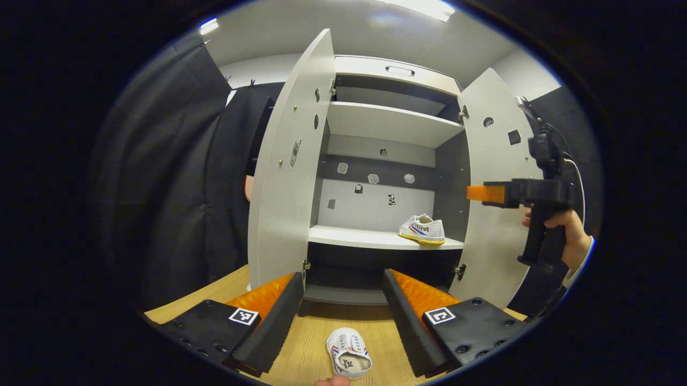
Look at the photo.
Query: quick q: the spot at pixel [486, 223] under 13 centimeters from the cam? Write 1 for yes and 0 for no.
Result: 0
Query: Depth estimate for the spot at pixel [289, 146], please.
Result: approximately 22.2 centimeters
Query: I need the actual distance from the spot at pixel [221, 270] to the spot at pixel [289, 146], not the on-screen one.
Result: approximately 99.4 centimeters
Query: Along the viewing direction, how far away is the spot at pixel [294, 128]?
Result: approximately 23.0 centimeters
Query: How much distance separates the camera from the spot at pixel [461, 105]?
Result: approximately 44.0 centimeters
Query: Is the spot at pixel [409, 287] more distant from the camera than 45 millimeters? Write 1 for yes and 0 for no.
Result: 1
